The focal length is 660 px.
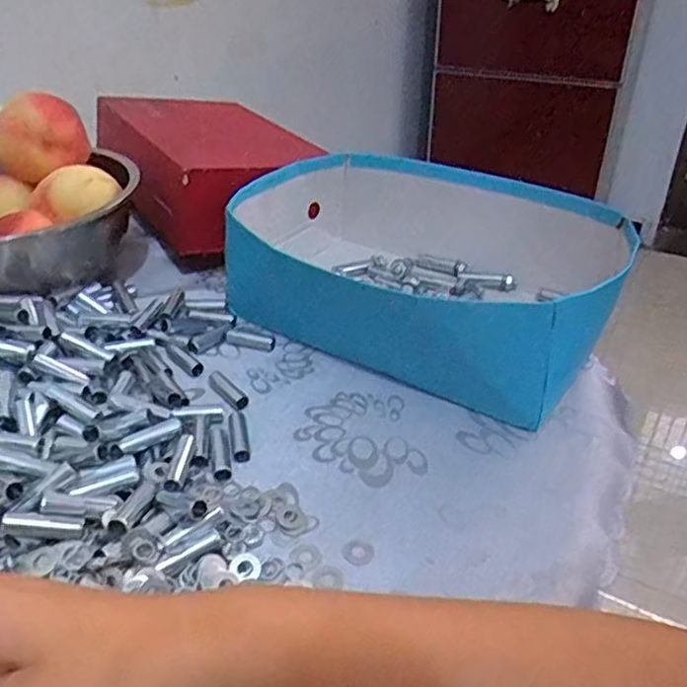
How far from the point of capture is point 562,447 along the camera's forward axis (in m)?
0.437

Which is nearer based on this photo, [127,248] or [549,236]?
[549,236]

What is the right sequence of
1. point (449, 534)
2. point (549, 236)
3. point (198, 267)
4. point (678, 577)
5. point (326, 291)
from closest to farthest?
point (449, 534)
point (326, 291)
point (549, 236)
point (198, 267)
point (678, 577)

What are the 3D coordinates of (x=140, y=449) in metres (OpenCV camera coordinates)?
(-0.127, 0.066, 0.410)

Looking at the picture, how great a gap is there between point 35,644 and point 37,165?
486mm

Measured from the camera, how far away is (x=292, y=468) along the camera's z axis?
0.415 m

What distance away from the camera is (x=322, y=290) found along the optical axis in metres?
0.469

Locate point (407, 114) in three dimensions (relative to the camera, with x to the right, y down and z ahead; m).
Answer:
(0.207, -0.745, 2.128)

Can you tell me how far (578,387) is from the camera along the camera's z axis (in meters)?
0.488

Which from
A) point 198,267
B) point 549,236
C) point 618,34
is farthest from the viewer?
point 618,34

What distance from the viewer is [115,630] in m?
0.225

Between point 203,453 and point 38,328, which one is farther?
point 38,328

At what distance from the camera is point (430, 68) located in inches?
78.35

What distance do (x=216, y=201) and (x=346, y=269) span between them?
0.134 metres

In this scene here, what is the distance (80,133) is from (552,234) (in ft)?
1.433

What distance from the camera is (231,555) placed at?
35.3 cm

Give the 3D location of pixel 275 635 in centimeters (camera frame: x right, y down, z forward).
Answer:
(-2.5, 10.6, 23.9)

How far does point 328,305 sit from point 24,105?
331mm

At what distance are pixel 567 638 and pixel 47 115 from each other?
1.871ft

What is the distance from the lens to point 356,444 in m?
0.433

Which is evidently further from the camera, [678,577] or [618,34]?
[618,34]

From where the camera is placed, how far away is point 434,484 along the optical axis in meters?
0.406

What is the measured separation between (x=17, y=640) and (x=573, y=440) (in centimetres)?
35.0
